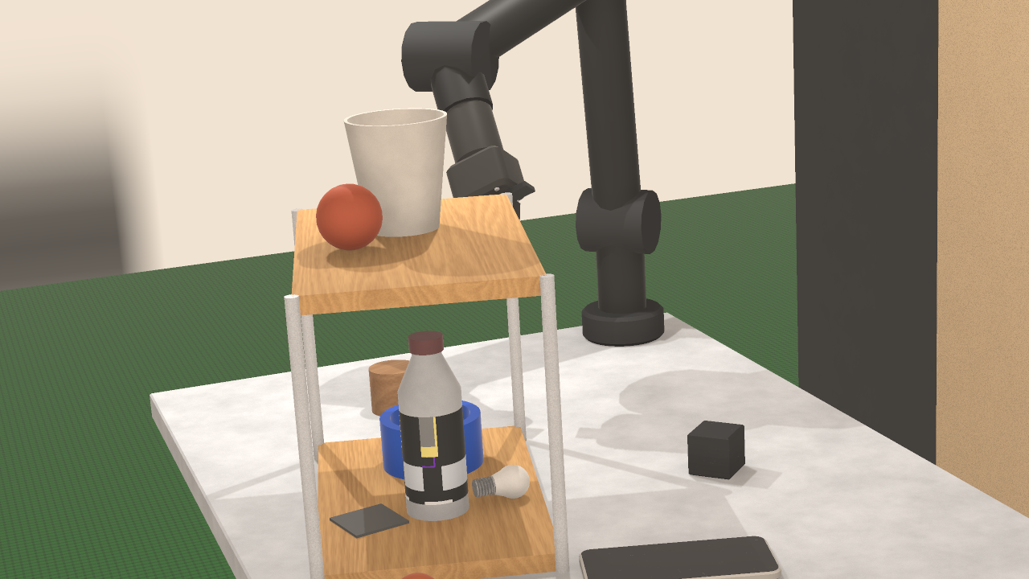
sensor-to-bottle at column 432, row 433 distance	152 cm.
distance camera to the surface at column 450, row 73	183 cm.
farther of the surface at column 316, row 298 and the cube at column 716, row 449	The cube at column 716, row 449.
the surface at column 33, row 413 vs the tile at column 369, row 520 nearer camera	The tile at column 369, row 520.
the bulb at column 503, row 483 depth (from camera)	156 cm.
